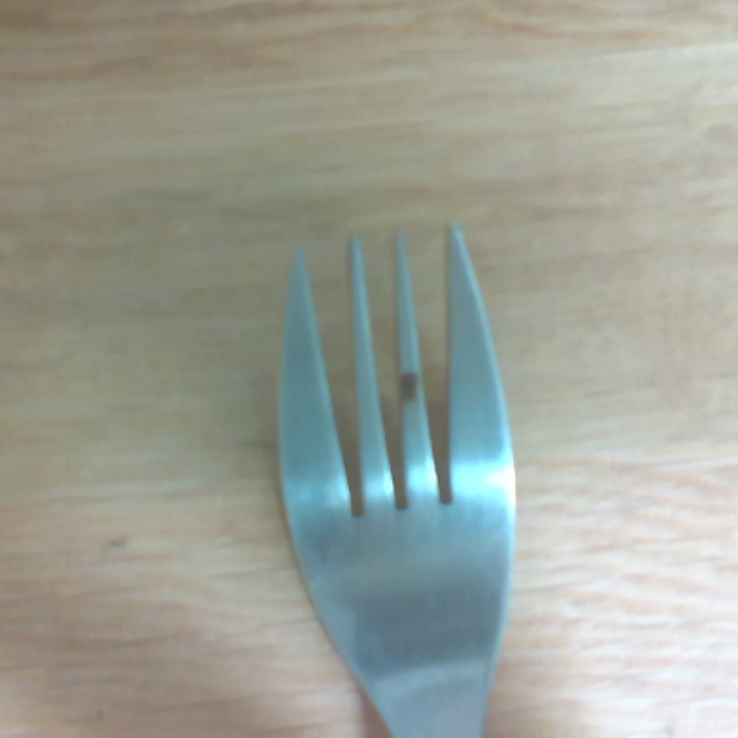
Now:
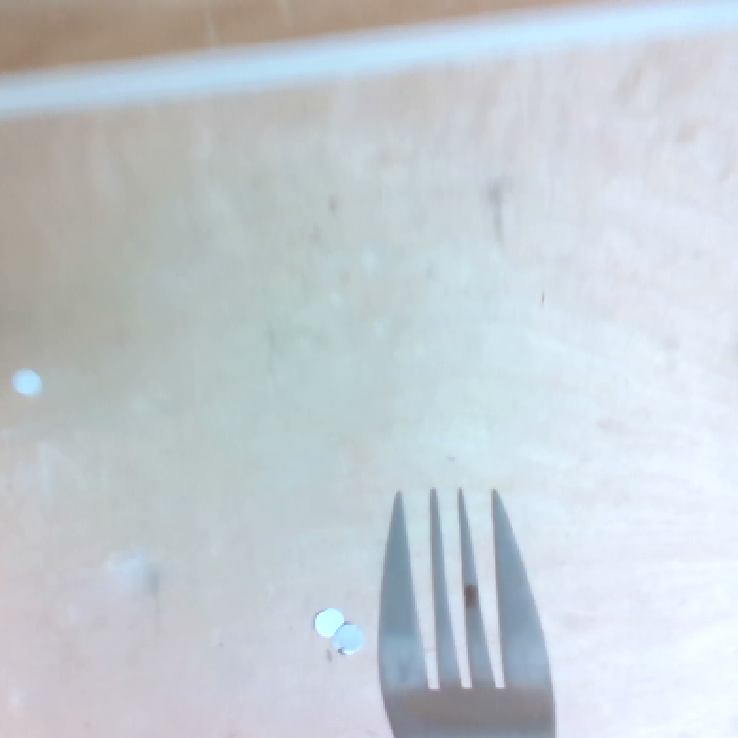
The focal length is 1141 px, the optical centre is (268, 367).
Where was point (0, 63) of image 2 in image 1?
out of view
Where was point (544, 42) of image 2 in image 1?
out of view
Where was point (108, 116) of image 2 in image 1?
out of view
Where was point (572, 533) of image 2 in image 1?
out of view
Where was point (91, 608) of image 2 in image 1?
out of view
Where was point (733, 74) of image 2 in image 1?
out of view
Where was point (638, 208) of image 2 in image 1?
out of view
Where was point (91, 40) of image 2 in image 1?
out of view
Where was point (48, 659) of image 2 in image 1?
out of view
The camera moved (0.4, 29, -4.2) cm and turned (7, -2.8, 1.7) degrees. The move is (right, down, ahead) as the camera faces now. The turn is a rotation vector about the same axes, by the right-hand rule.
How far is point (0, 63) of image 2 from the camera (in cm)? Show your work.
Match in image 1: out of view, so can't triangulate
Depth by eye ≈ 36.5 cm
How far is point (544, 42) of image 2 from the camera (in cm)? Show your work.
Match in image 1: out of view, so can't triangulate
Depth by eye ≈ 36.0 cm
